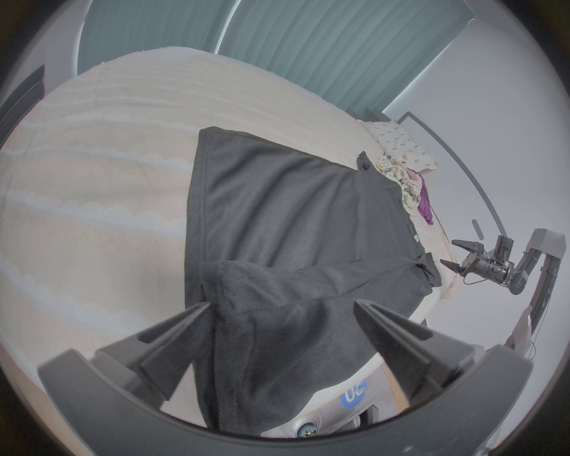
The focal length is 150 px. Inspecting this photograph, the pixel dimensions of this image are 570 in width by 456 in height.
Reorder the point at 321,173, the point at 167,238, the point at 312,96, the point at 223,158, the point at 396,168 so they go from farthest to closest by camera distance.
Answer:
the point at 312,96, the point at 396,168, the point at 321,173, the point at 223,158, the point at 167,238

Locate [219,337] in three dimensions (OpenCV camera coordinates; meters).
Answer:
(-0.043, 0.073, 0.085)

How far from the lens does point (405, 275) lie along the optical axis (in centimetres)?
23.6

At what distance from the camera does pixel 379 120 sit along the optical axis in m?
1.268

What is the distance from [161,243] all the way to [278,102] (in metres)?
0.498

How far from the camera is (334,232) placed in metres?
0.192

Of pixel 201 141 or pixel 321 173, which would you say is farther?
pixel 321 173

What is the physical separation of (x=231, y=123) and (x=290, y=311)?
27.6cm

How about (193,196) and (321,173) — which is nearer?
(193,196)

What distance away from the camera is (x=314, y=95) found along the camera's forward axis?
0.898 meters

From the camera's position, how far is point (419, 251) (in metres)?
0.354

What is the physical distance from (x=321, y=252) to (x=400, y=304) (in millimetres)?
169

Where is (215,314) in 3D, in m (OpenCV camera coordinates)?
(-0.047, 0.059, 0.091)

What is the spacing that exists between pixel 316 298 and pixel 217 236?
0.102 m

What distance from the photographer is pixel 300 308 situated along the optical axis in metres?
0.121

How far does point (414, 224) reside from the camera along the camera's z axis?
43.8 cm

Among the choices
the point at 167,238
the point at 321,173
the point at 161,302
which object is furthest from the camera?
the point at 321,173

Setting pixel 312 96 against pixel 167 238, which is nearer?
pixel 167 238

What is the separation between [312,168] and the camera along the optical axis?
24.3 centimetres

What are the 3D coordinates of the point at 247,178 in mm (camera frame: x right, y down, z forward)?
(-42, -55, 164)

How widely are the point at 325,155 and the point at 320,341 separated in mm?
337

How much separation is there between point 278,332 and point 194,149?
20.8 centimetres

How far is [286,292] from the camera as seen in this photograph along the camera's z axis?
0.121 meters
